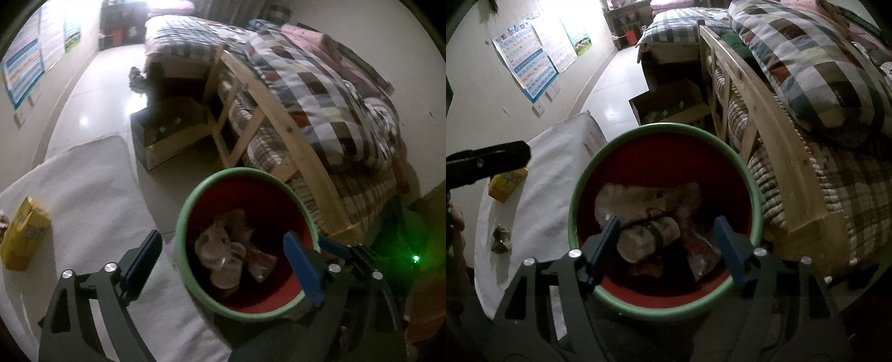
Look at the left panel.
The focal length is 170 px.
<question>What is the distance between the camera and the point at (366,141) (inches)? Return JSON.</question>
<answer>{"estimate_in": 15.1}</answer>
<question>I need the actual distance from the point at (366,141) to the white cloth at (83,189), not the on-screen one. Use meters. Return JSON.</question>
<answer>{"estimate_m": 0.717}</answer>
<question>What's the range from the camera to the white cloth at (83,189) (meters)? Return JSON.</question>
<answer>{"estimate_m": 0.216}</answer>
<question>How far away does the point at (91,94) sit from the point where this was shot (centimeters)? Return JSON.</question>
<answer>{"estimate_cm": 88.0}</answer>
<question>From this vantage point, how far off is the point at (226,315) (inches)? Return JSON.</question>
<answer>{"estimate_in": 7.0}</answer>
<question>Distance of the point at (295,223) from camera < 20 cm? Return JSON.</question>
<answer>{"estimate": false}</answer>
